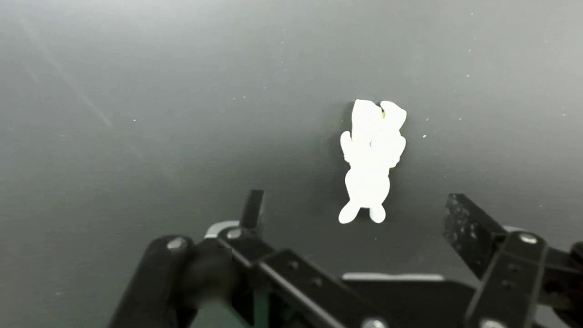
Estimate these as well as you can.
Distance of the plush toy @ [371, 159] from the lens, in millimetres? Depth: 255 mm.
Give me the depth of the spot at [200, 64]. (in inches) About 10.4 in.
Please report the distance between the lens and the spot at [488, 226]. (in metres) Maybe 0.127 m.
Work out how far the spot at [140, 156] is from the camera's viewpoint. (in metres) Its depth is about 0.291 m.
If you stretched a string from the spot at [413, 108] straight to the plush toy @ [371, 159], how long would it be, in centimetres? It's about 5.1 cm.
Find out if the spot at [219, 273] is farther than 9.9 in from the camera no
